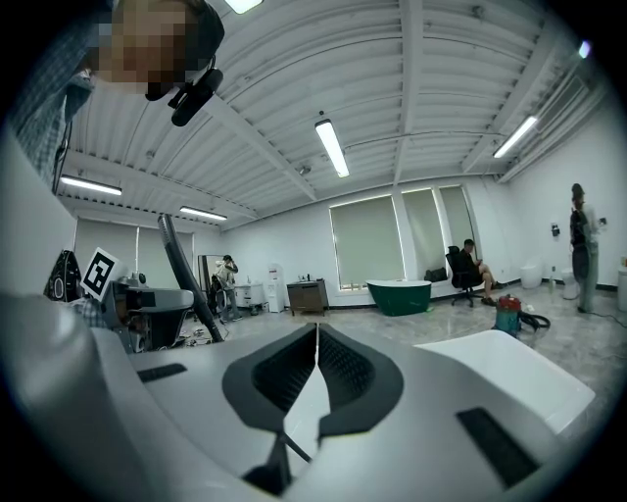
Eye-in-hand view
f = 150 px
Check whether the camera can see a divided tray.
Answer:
no
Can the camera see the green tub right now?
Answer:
yes
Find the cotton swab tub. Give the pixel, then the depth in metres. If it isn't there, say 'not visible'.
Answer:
not visible
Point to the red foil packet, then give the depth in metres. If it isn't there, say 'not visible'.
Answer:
not visible
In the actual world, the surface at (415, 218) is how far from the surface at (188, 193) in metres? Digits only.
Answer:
4.97
